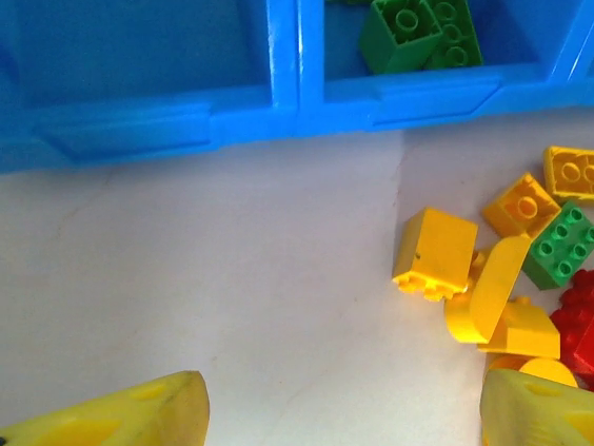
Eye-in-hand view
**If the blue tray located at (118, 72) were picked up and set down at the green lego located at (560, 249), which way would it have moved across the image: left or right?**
Right.

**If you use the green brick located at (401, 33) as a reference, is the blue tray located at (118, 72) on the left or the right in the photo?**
Left.

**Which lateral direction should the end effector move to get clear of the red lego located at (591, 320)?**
Left.

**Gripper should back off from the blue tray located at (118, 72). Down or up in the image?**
Down.

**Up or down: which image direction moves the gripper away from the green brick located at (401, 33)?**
Down.

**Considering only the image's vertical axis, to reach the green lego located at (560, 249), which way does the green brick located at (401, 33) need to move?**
Down.

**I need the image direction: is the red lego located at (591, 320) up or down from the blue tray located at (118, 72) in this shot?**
Down.

